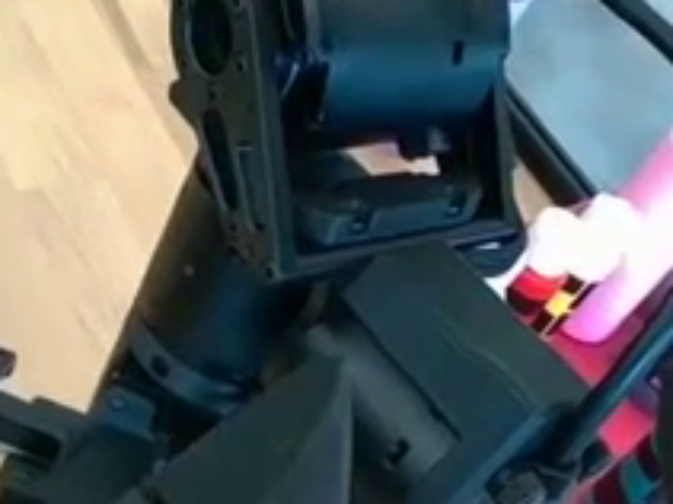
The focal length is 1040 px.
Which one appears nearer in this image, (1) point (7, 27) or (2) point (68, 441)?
(2) point (68, 441)

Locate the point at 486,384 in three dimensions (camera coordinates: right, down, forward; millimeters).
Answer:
(32, 28, 221)

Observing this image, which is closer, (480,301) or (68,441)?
(480,301)

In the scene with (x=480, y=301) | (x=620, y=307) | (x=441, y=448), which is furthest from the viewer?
(x=620, y=307)

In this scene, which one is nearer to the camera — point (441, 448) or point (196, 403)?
point (441, 448)

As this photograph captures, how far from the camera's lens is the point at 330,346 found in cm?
24.1

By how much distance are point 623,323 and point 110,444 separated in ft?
1.23

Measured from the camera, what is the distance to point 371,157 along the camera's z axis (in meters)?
0.26

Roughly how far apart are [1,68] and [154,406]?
0.33m

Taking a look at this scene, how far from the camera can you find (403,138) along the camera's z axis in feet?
0.83

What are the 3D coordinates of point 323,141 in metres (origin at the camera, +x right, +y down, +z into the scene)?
(-0.002, -0.025, 0.237)

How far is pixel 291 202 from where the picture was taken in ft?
0.76

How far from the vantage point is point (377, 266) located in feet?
0.79

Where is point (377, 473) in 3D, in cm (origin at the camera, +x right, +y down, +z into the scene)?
(0.9, 4.8, 22.5)

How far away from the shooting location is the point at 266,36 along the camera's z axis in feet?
0.73

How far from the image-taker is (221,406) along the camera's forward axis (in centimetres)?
28.5

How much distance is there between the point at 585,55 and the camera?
105.54 inches

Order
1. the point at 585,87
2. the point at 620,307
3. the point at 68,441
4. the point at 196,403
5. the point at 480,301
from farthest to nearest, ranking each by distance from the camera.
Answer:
the point at 585,87, the point at 620,307, the point at 68,441, the point at 196,403, the point at 480,301

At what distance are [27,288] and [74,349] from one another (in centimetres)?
3.7

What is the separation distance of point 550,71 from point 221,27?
95.76 inches

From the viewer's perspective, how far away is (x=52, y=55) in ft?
1.91

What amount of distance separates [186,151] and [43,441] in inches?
10.61
